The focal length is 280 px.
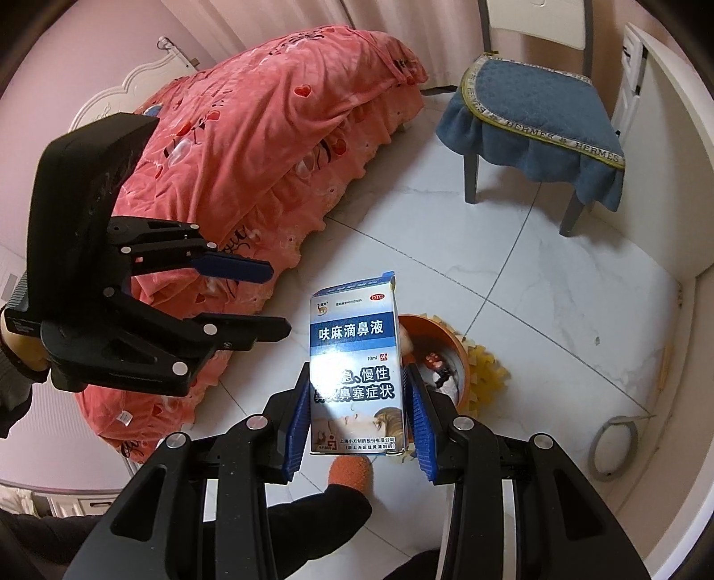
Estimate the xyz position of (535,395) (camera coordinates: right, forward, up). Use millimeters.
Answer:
(502, 619, -259)

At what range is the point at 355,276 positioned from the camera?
917 millimetres

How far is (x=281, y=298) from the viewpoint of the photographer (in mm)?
985

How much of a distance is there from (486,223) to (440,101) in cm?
79.7

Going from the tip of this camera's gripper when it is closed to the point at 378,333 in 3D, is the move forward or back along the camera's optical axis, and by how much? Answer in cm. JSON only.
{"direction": "back", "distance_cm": 2.5}

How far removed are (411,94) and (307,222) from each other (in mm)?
672

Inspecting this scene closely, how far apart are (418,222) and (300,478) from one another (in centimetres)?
95.2

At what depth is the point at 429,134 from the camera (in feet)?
3.33

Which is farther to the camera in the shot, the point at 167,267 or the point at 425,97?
the point at 425,97

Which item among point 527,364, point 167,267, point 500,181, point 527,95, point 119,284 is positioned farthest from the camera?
point 500,181

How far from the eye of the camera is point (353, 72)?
61.9 centimetres

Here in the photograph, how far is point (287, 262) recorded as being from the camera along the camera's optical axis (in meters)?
0.91

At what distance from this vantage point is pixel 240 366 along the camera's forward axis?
96.2 cm

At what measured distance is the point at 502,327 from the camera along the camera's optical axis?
0.71 metres

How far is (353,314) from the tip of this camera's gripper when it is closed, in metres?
0.04

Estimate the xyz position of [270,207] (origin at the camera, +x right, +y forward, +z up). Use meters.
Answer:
(-0.243, 0.729, 0.274)

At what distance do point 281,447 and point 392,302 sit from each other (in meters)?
0.07

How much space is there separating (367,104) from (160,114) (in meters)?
1.56

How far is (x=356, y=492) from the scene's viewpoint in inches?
24.69

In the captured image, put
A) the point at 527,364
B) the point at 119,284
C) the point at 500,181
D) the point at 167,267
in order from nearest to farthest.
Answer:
1. the point at 119,284
2. the point at 167,267
3. the point at 527,364
4. the point at 500,181

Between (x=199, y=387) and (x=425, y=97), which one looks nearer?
(x=199, y=387)

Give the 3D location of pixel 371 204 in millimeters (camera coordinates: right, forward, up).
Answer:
(61, 983, 367)

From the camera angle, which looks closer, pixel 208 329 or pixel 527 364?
pixel 208 329

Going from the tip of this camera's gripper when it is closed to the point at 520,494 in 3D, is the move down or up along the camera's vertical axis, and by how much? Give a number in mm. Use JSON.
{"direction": "down", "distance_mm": 18}

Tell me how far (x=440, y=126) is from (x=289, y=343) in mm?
817

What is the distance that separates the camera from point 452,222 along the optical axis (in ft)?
2.83

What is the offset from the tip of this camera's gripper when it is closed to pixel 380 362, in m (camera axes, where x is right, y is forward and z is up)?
(0.008, -0.029, 0.015)
